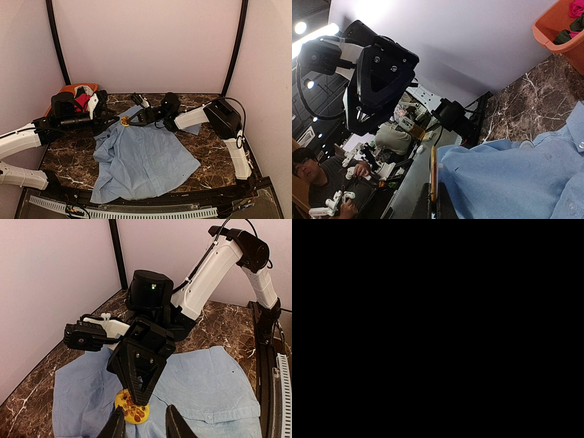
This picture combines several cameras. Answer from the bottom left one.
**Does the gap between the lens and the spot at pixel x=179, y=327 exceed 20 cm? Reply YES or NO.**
YES.

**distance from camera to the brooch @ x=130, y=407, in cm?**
15.2 cm.

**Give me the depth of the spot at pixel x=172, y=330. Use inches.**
11.4 in.

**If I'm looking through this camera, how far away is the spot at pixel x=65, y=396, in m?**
0.382 m.

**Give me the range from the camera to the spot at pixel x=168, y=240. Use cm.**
67.7 cm.

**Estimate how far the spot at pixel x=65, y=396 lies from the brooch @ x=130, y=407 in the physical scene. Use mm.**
326 mm.

